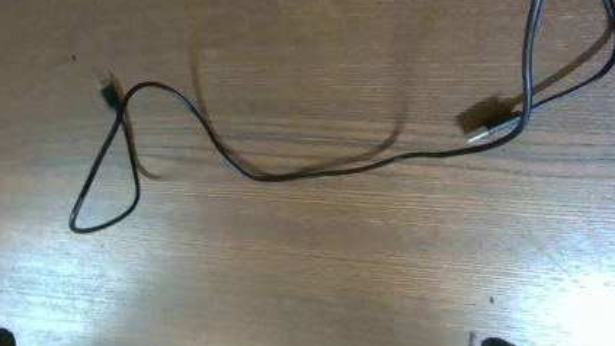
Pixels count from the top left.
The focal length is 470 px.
<question>is the camera less than 0.6 metres away from the spot at pixel [316, 95]
Reply YES or NO.</question>
<answer>YES</answer>
<question>Say the depth of the spot at pixel [250, 215].</question>
<answer>0.358 metres</answer>
<question>The spot at pixel [66, 61] or the spot at pixel [55, 276]: which one is farther away from the camera?</question>
<answer>The spot at pixel [55, 276]</answer>
<question>What's the distance between the spot at pixel [118, 48] and the spot at pixel [316, 95]?</question>
<answer>0.150 metres</answer>
<question>please estimate depth for the spot at pixel [402, 330]</question>
<answer>0.364 metres</answer>
<question>How far into the scene is the spot at pixel [560, 268], counting from the camera?</question>
<answer>0.328 metres</answer>
<question>Compute the norm of the vector from the spot at pixel [402, 330] to the spot at pixel [250, 215].</question>
<answer>0.144 metres</answer>
<question>The spot at pixel [55, 276] from the spot at pixel [66, 61], distance?</question>
<answer>0.203 metres</answer>
